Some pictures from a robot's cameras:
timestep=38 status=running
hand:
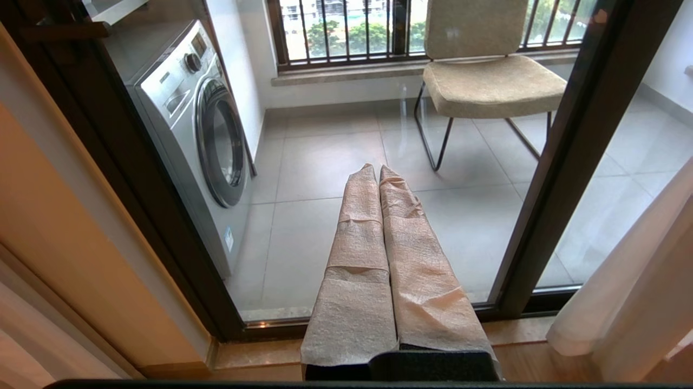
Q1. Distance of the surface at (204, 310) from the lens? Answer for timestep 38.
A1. 40.6in

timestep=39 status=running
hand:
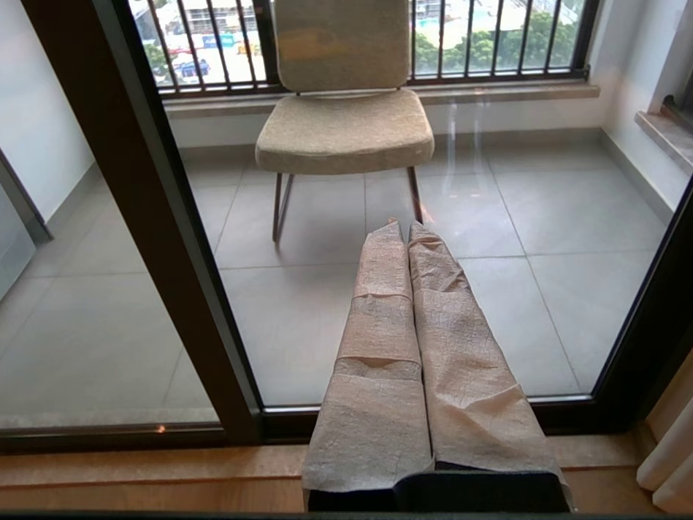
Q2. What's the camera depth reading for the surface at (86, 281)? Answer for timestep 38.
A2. 31.1in

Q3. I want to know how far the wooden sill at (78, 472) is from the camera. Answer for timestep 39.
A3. 45.6in

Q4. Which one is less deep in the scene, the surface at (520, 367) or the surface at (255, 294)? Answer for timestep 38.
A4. the surface at (520, 367)

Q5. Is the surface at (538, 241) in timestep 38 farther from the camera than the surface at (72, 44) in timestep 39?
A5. yes

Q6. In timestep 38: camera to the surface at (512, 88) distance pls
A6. 49.5in

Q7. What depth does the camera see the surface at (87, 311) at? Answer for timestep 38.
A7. 34.1in

